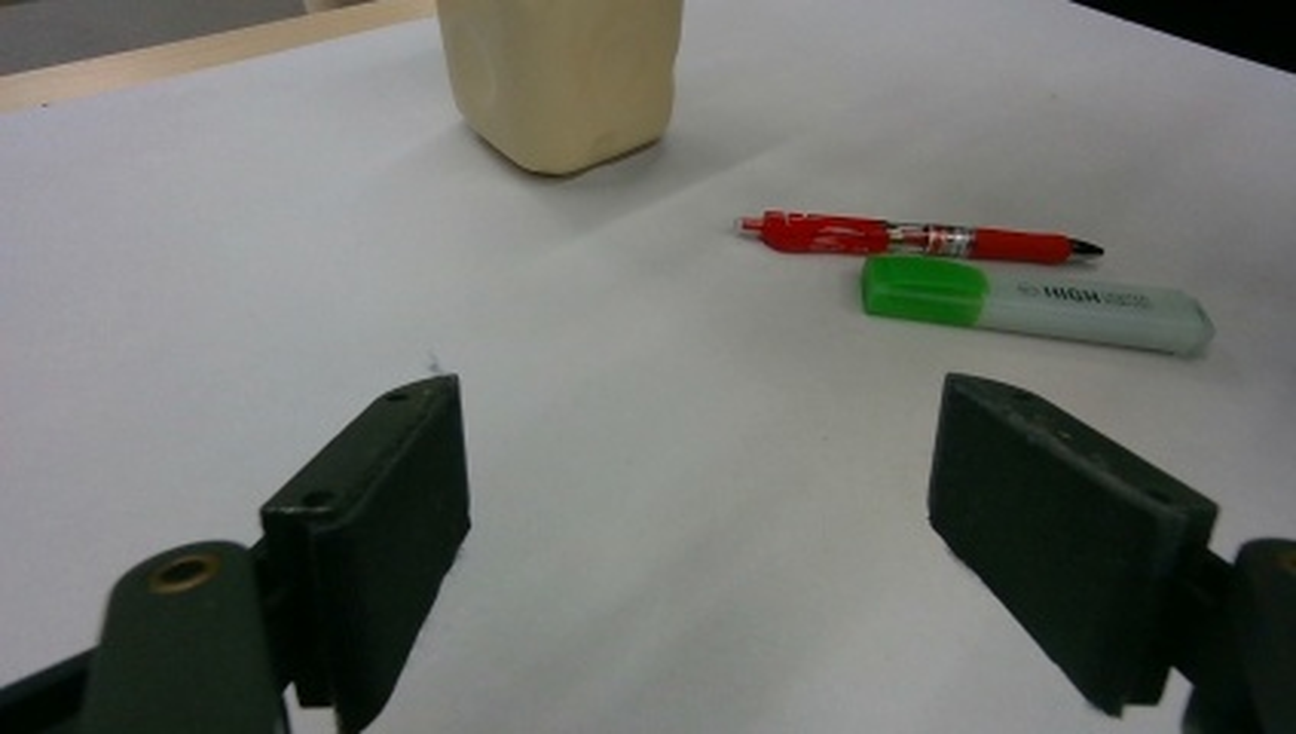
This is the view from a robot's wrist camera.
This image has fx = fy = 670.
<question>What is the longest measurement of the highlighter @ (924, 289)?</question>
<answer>About 5 inches, I think.</answer>
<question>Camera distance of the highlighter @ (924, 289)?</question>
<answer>It's roughly 9 inches from the lens.</answer>
